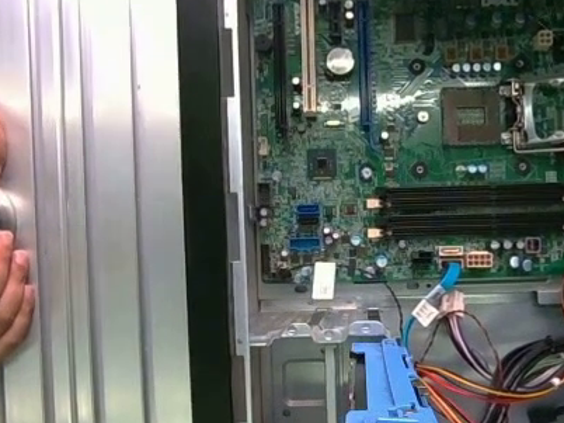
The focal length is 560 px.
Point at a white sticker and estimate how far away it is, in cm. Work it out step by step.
Position in the image: (324, 271)
Endpoints: (322, 299), (325, 261)
Span in pixels = sqrt((325 - 322)^2 + (299 - 261)^2) = 38 px
Physical span ≈ 2.5 cm
Depth = focal length * physical span / span in pixels = 560 * 2.5 / 38 = 36.8 cm
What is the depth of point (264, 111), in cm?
40.4
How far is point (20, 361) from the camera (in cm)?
42.9
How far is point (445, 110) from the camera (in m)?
0.401
